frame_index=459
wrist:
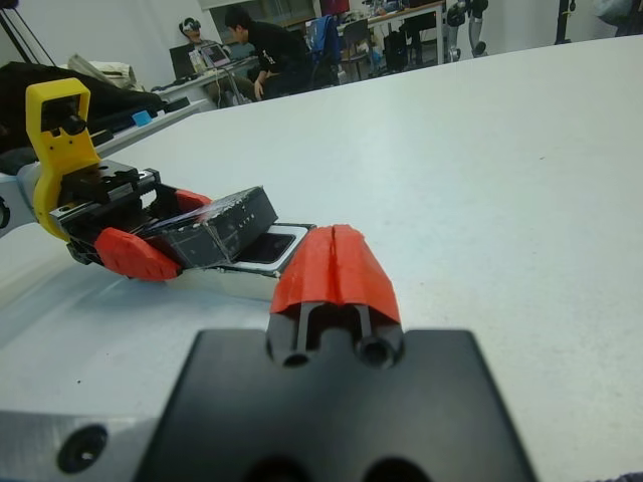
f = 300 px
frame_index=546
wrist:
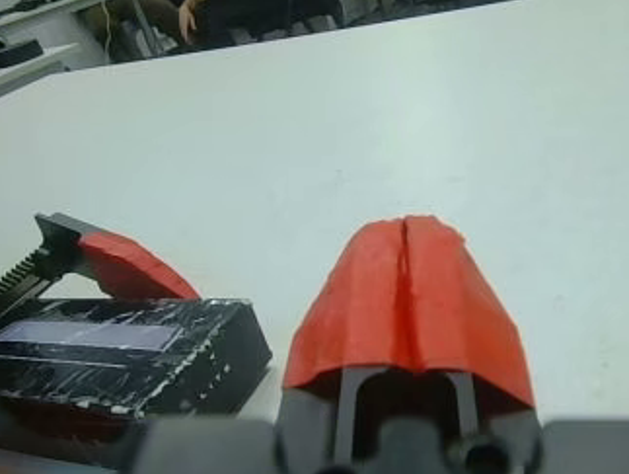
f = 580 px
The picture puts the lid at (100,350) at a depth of 0.200 meters.
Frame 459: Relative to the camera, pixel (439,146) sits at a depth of 0.300 meters.
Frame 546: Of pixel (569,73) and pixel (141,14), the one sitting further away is pixel (141,14).
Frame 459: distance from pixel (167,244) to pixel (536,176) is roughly 0.256 meters
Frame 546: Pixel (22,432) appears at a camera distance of 0.201 meters.
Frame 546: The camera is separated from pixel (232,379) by 0.194 meters.
